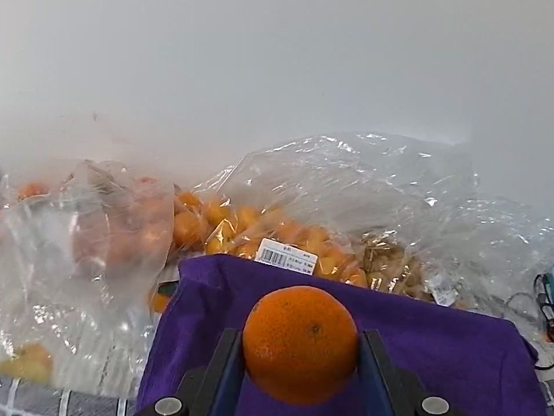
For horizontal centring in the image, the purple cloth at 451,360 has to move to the left.
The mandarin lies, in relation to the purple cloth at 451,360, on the left side of it in the image.
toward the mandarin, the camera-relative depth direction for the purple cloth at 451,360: closer
